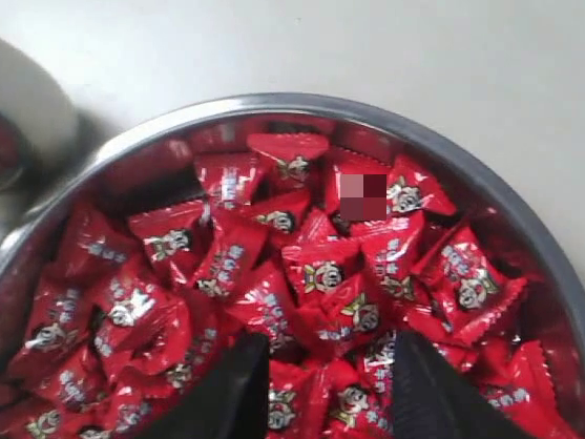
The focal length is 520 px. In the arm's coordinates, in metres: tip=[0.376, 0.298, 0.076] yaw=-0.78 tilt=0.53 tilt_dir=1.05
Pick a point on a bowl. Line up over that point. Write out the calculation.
Bowl: at (557, 314)
Going straight down, the gripper lands at: (355, 348)
Error right in the picture ≈ 0.068 m
Error up in the picture ≈ 0.014 m
Picture right, in the arm's axes = (cos(yaw), sin(yaw)) = (cos(-0.78), sin(-0.78)) = (0.711, -0.703)
Picture up, in the arm's axes = (-sin(yaw), cos(yaw)) = (0.703, 0.711)
Move = error right × picture right + error up × picture up = 0.068 × (0.711, -0.703) + 0.014 × (0.703, 0.711) = (0.058, -0.038) m
Target = tip + move = (0.376, 0.298) + (0.058, -0.038) = (0.434, 0.260) m
Distance to move = √(0.058² + (-0.038)²) = 0.069 m
Already lined up (within 0.02 m)? 0.069 ≥ 0.02, so no
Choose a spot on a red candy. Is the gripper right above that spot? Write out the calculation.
Red candy: at (229, 178)
Going straight down, the gripper lands at: (355, 348)
Error right in the picture ≈ -0.052 m
Error up in the picture ≈ 0.065 m
Picture right, in the arm's axes = (cos(yaw), sin(yaw)) = (cos(-0.78), sin(-0.78)) = (0.711, -0.703)
Picture up, in the arm's axes = (-sin(yaw), cos(yaw)) = (0.703, 0.711)
Move = error right × picture right + error up × picture up = -0.052 × (0.711, -0.703) + 0.065 × (0.703, 0.711) = (0.009, 0.083) m
Target = tip + move = (0.376, 0.298) + (0.009, 0.083) = (0.385, 0.381) m
Distance to move = √(0.009² + 0.083²) = 0.083 m
Lined up (within 0.02 m)? 0.083 ≥ 0.02, so no
